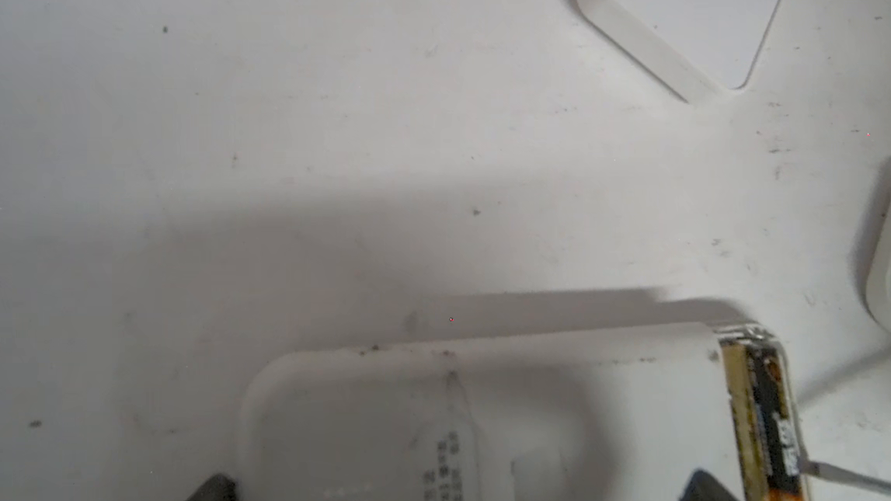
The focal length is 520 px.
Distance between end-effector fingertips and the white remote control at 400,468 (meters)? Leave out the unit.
0.01
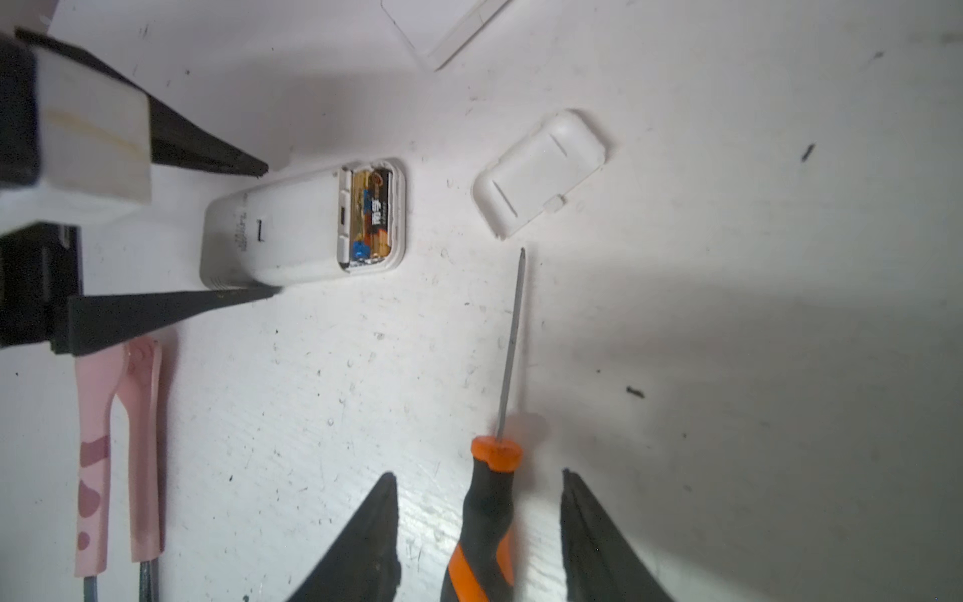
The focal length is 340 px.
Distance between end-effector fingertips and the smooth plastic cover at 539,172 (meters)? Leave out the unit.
0.12
